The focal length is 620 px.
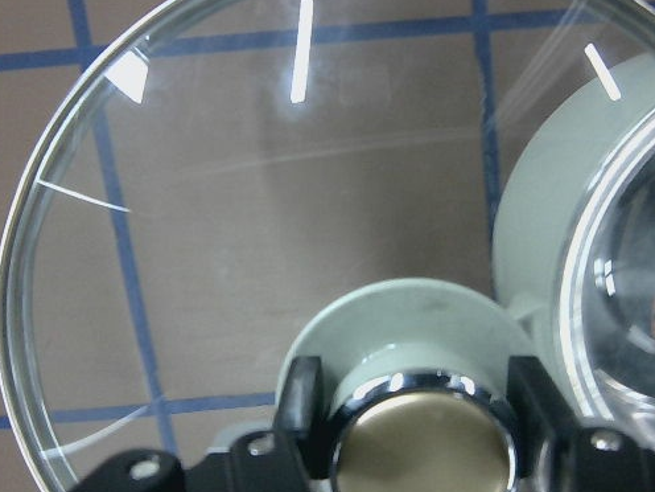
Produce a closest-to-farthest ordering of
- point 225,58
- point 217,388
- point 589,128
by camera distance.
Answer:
point 589,128 → point 225,58 → point 217,388

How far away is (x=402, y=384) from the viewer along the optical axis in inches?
4.82

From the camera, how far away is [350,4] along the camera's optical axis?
36.3cm

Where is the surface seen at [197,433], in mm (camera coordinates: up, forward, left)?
(-130, 438, 90)

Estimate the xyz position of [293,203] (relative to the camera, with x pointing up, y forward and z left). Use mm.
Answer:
(27, 394, 21)

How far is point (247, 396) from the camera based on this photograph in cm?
42.9

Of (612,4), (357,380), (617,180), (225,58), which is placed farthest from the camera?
(225,58)

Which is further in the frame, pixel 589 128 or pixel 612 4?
pixel 589 128

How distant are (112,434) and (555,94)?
370mm

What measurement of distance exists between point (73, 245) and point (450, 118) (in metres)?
0.25

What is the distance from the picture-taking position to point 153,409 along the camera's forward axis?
0.43 metres

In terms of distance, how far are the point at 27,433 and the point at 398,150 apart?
10.12 inches

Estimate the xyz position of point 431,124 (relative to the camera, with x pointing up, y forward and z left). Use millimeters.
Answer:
(74, 377, -64)

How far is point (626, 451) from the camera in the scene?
4.08 inches

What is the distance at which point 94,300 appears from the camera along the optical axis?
1.372ft

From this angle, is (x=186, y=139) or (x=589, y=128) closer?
(x=589, y=128)

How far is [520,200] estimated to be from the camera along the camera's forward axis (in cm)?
33.9

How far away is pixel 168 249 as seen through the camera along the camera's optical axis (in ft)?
1.33

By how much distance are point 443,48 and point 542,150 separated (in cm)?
8.7

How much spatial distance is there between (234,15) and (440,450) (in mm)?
310

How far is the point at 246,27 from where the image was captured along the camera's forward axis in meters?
0.37

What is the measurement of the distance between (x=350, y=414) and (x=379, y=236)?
27.7 cm
